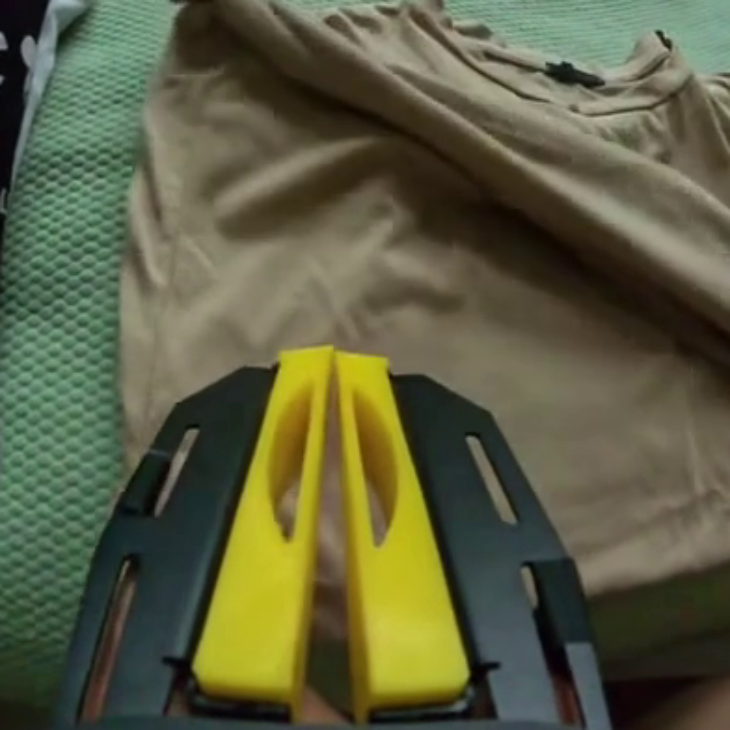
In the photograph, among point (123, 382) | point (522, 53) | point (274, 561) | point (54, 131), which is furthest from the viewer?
point (522, 53)

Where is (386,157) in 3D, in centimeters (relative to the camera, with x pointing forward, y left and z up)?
(25.4, -1.1, 10.5)

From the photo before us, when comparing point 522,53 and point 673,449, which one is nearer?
point 673,449

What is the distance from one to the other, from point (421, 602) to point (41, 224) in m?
0.254

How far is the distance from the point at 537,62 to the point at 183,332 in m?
0.296

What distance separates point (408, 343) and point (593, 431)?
0.319 ft

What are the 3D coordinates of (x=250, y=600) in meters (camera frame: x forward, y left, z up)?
(0.070, 0.016, -0.034)

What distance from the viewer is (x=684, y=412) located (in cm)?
24.3

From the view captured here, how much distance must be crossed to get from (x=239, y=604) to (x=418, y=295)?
0.192 meters

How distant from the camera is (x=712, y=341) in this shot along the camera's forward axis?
0.254m

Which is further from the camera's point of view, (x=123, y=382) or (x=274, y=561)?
(x=123, y=382)

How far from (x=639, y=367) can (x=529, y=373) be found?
6.4 centimetres

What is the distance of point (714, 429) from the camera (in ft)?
0.795

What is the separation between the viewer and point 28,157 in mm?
234

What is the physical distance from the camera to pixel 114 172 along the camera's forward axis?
0.240 meters

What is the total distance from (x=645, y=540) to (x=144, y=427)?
23.5cm

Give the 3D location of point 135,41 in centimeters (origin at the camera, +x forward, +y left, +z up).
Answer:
(26.7, 13.9, 20.0)

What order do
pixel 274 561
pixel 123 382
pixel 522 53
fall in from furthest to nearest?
pixel 522 53 > pixel 123 382 > pixel 274 561

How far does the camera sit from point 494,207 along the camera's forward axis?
0.263 m

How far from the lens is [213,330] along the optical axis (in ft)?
0.731

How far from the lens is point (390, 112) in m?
0.247

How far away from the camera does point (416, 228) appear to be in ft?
0.829
